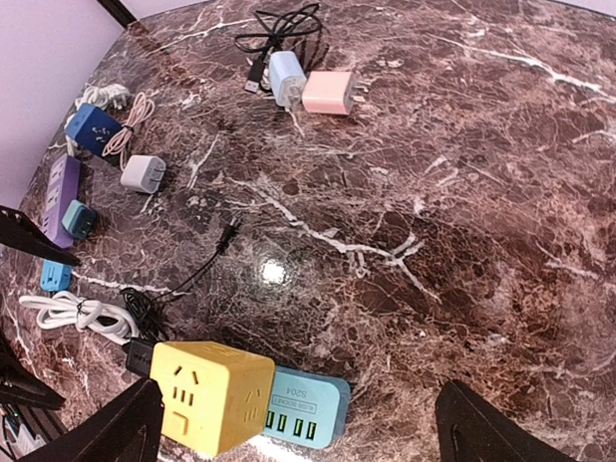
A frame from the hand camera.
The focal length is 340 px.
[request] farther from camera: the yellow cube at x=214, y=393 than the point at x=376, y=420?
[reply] nope
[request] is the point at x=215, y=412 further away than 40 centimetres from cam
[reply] nope
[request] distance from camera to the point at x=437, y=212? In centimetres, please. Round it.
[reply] Approximately 26 centimetres.
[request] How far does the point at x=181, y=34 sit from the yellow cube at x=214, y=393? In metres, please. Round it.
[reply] Straight line: 0.56 metres.
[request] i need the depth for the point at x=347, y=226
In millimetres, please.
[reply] Maybe 279 millimetres.
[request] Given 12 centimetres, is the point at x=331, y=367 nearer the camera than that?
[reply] nope
